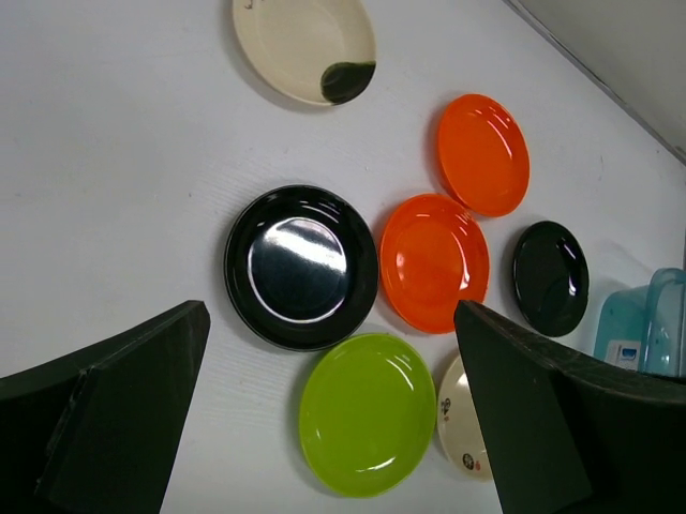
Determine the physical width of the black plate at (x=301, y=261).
about 14.6 centimetres
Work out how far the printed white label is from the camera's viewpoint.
about 53.2 centimetres
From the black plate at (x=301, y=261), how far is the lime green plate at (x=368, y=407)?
about 15.4 centimetres
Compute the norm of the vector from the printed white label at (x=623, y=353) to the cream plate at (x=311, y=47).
about 52.5 centimetres
